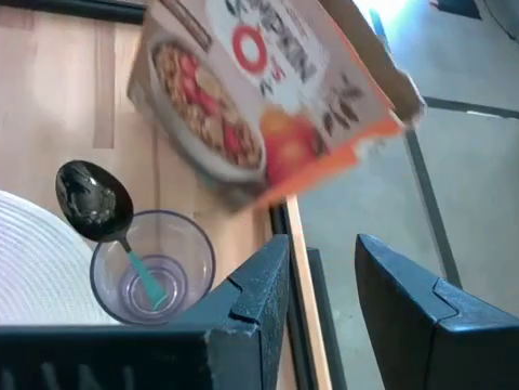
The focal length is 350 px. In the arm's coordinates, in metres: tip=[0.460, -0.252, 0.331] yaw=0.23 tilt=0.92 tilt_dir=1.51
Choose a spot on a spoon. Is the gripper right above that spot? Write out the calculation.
Spoon: pixel (95, 200)
Where the gripper would land: (200, 350)
Offset right in the picture ≈ -0.101 m
Offset up in the picture ≈ 0.073 m
Picture right, in the arm's axes = (cos(yaw), sin(yaw)) = (cos(0.23), sin(0.23)) = (0.974, 0.228)
Picture up, in the arm's axes = (-sin(yaw), cos(yaw)) = (-0.228, 0.974)
Move = offset right × picture right + offset up × picture up = -0.101 × (0.974, 0.228) + 0.073 × (-0.228, 0.974) = (-0.115, 0.048) m
Goal = tip + move = (0.460, -0.252) + (-0.115, 0.048) = (0.345, -0.204) m
Distance to move = √((-0.115)² + 0.048²) = 0.125 m
Lined up (within 0.02 m)? 0.125 ≥ 0.02, so no
